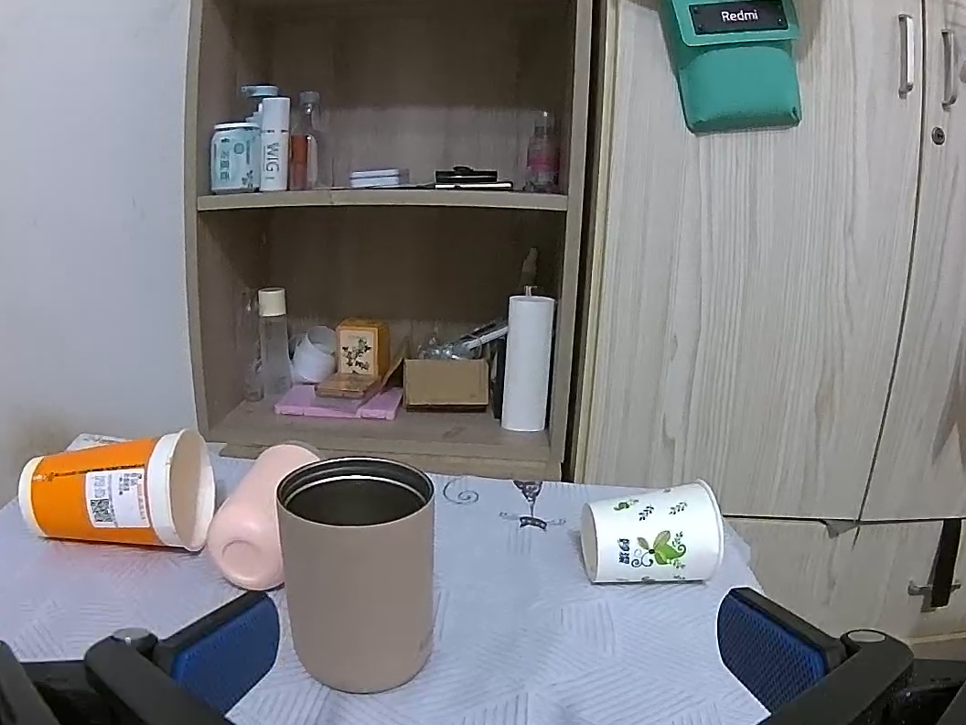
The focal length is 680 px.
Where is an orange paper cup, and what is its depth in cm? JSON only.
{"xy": [135, 492], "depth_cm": 39.8}
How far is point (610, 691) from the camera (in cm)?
34.2
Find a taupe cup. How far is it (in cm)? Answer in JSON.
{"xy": [348, 537], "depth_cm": 28.9}
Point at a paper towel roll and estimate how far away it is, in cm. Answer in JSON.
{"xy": [531, 314], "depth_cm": 87.1}
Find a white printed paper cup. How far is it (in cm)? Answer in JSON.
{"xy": [649, 534], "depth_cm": 41.8}
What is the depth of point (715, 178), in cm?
67.8
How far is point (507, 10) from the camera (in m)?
0.87
